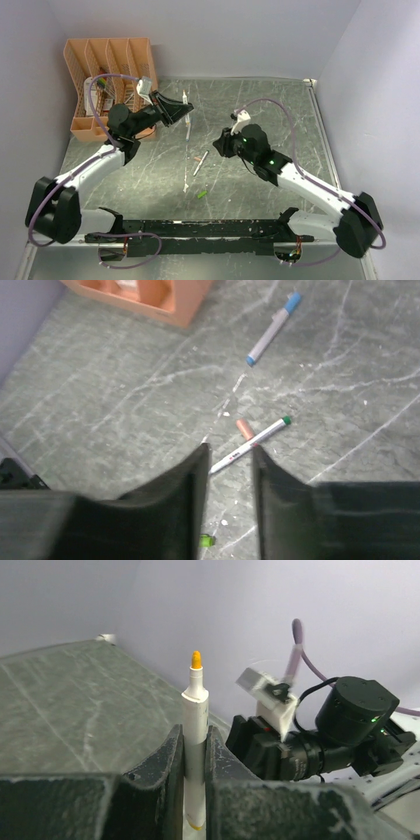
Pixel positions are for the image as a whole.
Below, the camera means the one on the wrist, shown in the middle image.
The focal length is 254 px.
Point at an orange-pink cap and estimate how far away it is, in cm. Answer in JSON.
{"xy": [244, 429], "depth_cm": 33.1}
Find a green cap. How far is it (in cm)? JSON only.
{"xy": [207, 541], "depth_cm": 31.0}
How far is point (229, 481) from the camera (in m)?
0.33
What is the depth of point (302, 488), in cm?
8.0
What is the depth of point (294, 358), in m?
0.35
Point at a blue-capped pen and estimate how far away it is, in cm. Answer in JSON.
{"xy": [273, 329], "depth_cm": 35.9}
